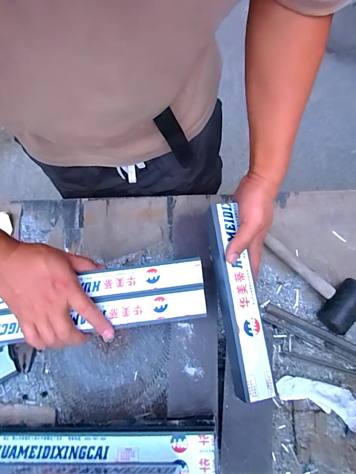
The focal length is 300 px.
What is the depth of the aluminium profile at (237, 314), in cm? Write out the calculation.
Endpoints: (220, 203), (257, 402)
True span: about 29.1 cm
Apparent span = sqrt((257 - 220)^2 + (402 - 203)^2) = 202 px
Depth = focal length * true span / apparent span = 300 * 29.1 / 202 = 43.2 cm
